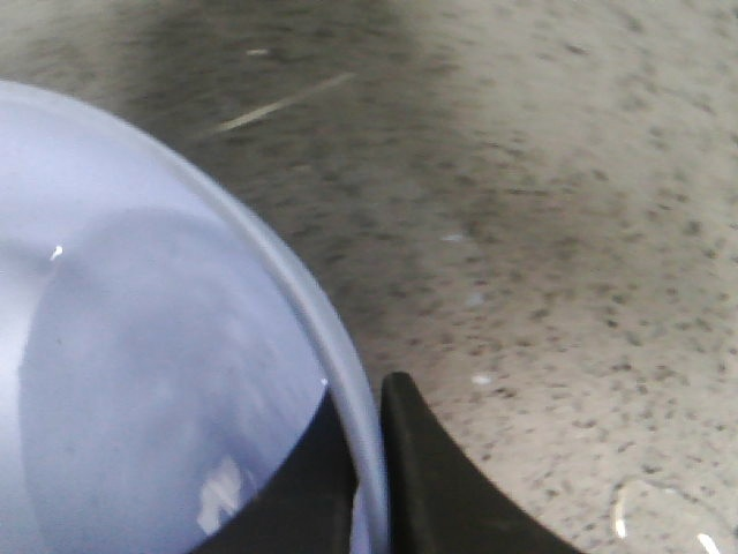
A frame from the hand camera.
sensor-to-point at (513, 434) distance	14.5 cm.
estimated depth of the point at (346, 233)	15.5 cm.
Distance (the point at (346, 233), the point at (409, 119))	3.5 cm.
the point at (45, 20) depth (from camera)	18.4 cm.
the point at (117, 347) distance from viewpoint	14.8 cm.
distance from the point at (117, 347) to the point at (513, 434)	10.5 cm.
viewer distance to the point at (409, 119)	14.7 cm.
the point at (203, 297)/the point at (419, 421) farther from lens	The point at (203, 297).
